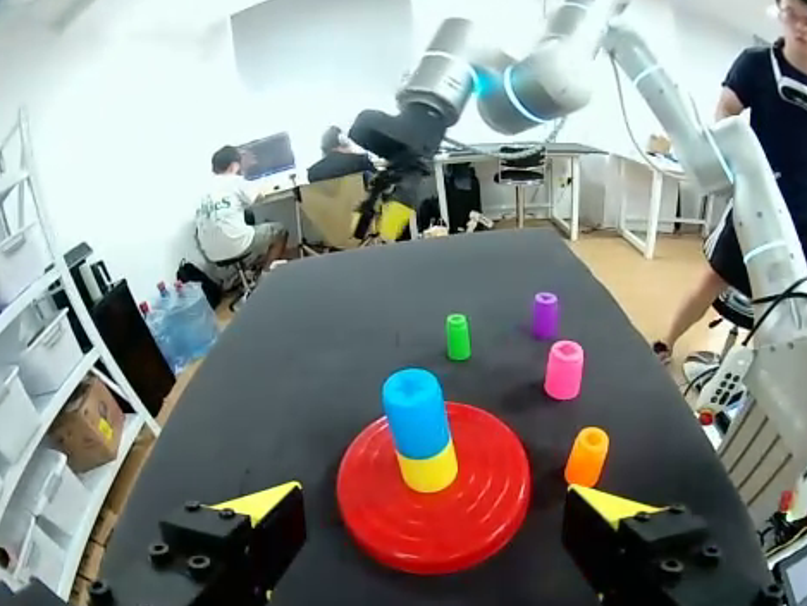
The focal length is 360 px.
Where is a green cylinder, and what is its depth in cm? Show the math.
Position in the image: (456, 322)
Endpoints: (456, 313), (460, 360)
Apparent size = √((460 - 456)² + (360 - 313)²) = 47 px
Real size ≈ 5.7 cm
Distance = focal length × real size / apparent size = 360 × 5.7 / 47 = 43.7 cm
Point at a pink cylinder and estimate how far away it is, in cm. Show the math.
Position in the image: (566, 357)
Endpoints: (560, 398), (569, 341)
Apparent size = √((569 - 560)² + (398 - 341)²) = 58 px
Real size ≈ 6.1 cm
Distance = focal length × real size / apparent size = 360 × 6.1 / 58 = 37.9 cm
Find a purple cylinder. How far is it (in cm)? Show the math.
Position in the image: (544, 322)
Endpoints: (545, 293), (545, 340)
Apparent size = 340 - 293 = 47 px
Real size ≈ 6.1 cm
Distance = focal length × real size / apparent size = 360 × 6.1 / 47 = 46.7 cm
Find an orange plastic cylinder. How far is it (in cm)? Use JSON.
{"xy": [591, 445], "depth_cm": 26.2}
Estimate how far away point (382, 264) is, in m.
0.74
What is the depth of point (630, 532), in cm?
7.3
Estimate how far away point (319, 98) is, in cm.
251.8
